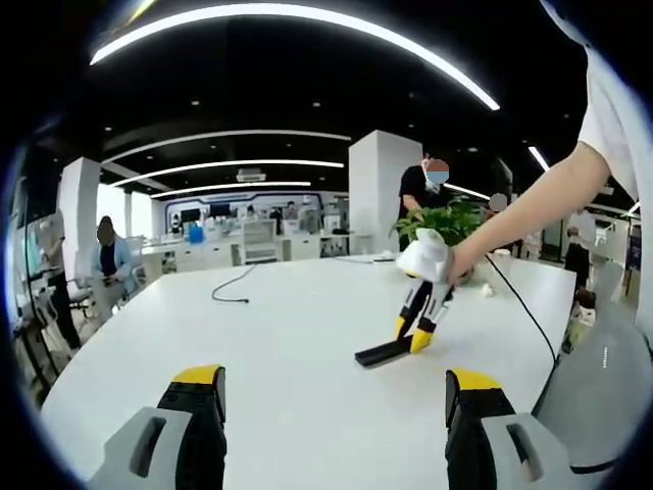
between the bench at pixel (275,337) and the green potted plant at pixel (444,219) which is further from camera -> The green potted plant is farther.
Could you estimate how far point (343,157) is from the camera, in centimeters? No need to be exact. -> 482 cm or so.
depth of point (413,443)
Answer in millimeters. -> I'd say 163 mm.
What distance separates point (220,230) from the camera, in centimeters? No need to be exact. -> 295 cm, roughly.
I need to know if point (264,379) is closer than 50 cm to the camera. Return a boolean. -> true
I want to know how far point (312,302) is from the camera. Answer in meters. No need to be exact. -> Estimated at 0.59 m.
